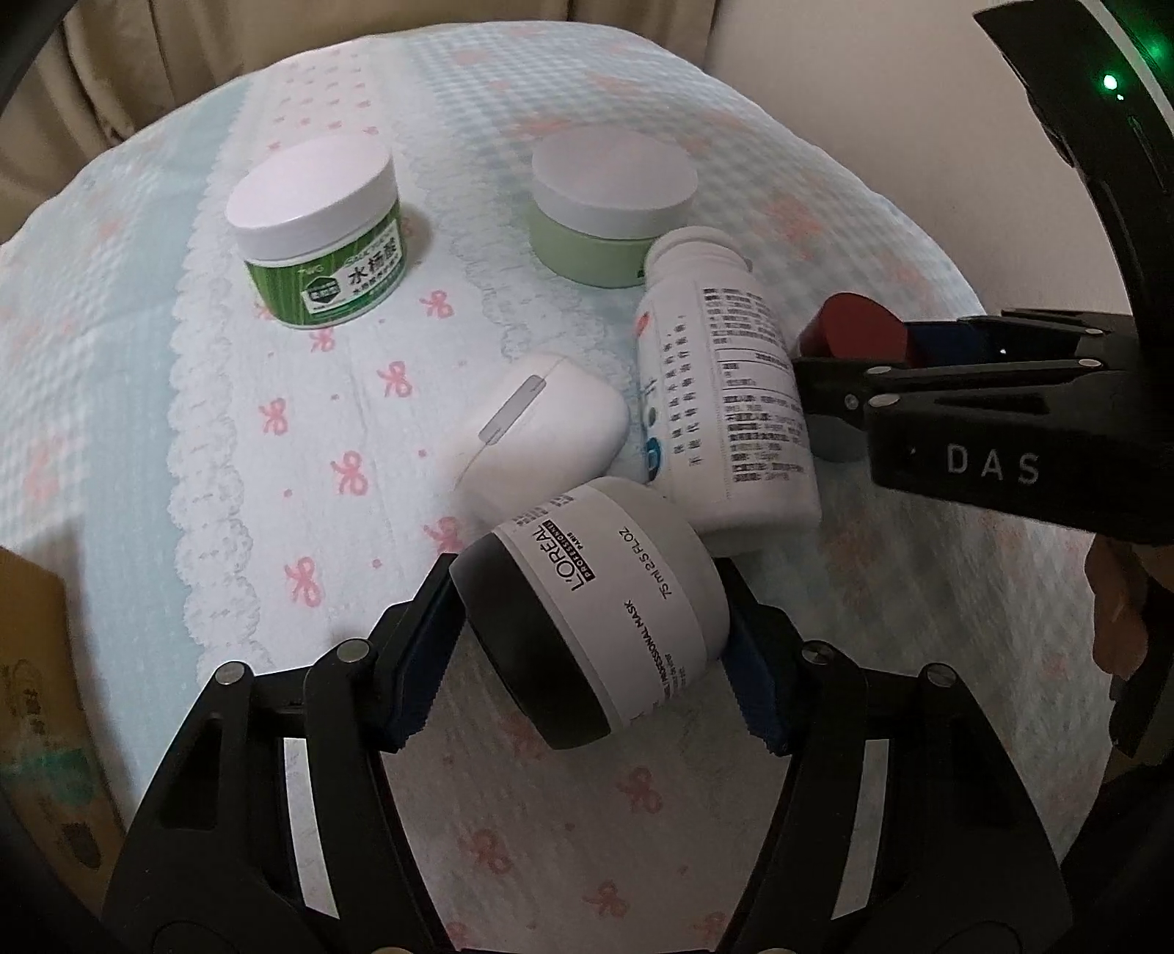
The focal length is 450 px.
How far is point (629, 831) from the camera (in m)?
0.087
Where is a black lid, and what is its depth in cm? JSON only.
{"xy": [536, 649], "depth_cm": 7.8}
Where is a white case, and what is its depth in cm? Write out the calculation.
Pixel: (536, 434)
Opposite edges: (443, 476), (616, 389)
Size in the image = sqrt((616 - 443)^2 + (476 - 389)^2) = 194 px
Real size: about 5.8 cm
Depth = focal length * real size / size in the image = 450 * 5.8 / 194 = 13.5 cm
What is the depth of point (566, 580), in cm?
8.1
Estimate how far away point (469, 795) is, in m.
0.086
